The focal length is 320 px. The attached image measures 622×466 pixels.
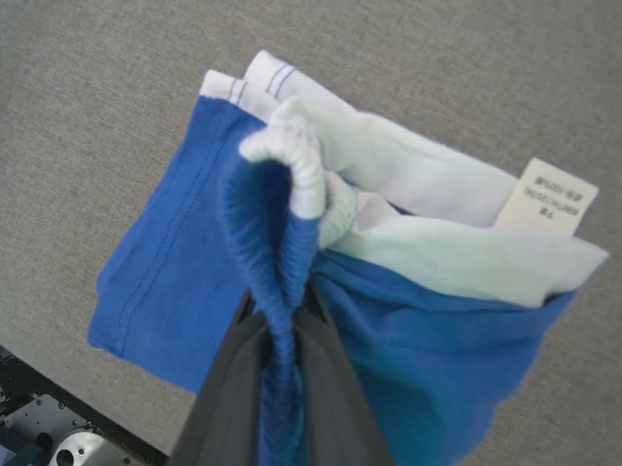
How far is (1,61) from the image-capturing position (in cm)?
16.4

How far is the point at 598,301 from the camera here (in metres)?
0.17

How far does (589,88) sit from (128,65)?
0.24 meters

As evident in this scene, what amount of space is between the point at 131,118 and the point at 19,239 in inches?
4.06

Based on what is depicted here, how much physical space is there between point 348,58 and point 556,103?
0.11 metres

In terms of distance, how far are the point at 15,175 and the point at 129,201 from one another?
0.08m

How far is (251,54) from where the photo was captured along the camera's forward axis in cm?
16.4

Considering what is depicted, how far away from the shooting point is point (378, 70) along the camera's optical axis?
166 mm

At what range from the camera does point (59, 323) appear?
0.592 feet

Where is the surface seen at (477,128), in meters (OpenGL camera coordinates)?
(0.083, 0.053, -0.167)

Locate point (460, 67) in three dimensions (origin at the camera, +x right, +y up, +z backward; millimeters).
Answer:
(76, 85, -169)

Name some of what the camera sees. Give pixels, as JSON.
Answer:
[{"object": "shorts", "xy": [161, 265]}, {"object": "white gathered waistband", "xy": [310, 169]}, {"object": "small white tag", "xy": [546, 197]}]

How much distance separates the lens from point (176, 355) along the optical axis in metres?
0.15

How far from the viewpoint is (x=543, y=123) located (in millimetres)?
169

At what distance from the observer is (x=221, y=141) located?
14.7cm
